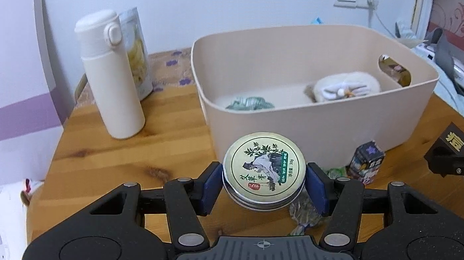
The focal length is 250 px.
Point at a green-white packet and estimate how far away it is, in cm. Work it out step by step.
Position in the image: (250, 103)
Edges: (231, 103), (271, 103)
Span in the image = 271 - 231 = 40 px
Real span ~ 5.9 cm
Depth = focal length * real span / span in the image = 250 * 5.9 / 40 = 36.9 cm
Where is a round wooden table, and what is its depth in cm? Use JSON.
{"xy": [99, 157], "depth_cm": 29.0}
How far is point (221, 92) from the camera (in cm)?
38.2
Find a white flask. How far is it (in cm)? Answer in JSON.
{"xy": [109, 74], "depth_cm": 26.3}
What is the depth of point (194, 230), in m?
0.066
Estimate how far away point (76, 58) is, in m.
0.495
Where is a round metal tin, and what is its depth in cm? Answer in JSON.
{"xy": [263, 168], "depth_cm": 14.0}
